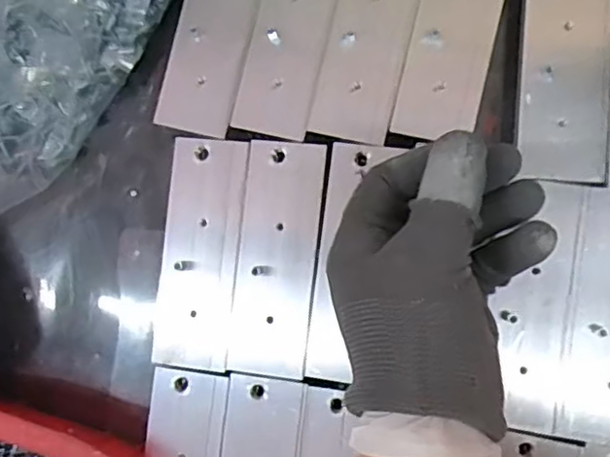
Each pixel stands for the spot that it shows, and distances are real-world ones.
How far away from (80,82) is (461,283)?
9.76 inches

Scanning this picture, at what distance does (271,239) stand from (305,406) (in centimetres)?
9.0

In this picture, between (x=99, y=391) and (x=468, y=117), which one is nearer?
(x=468, y=117)

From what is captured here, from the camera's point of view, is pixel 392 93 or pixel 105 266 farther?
pixel 105 266

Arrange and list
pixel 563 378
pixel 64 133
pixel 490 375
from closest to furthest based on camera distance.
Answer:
pixel 490 375 → pixel 563 378 → pixel 64 133

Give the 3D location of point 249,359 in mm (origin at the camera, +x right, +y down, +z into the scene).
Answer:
(-30, 70, 341)

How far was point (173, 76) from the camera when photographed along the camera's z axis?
34.7 centimetres

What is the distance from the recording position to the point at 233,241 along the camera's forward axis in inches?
13.47

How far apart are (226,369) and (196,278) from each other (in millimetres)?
51

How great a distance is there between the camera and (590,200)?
12.97 inches

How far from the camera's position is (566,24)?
332mm

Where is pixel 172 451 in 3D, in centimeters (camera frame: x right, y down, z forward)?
(-7.1, 12.0, 34.0)

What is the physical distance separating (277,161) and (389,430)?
16.1 cm

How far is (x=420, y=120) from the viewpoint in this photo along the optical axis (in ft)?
1.107

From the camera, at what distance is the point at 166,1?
37.2 cm

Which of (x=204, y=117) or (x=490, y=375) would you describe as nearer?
(x=490, y=375)

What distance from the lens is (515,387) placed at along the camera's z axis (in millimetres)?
323

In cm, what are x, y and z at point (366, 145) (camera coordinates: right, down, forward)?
(3.2, -4.4, 33.8)

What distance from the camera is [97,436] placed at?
1.202 feet

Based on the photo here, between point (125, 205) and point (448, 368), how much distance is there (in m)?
0.223

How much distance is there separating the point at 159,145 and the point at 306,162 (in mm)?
97

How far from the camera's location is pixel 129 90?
0.392 m

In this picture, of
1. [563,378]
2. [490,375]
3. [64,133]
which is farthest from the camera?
[64,133]
